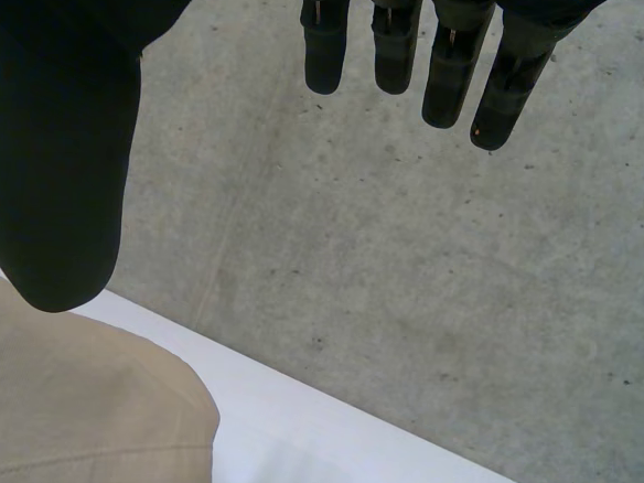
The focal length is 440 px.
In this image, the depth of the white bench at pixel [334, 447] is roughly 608 mm.
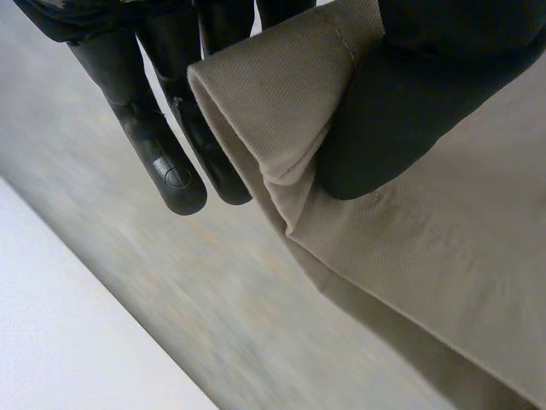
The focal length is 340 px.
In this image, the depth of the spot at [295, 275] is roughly 596 mm.
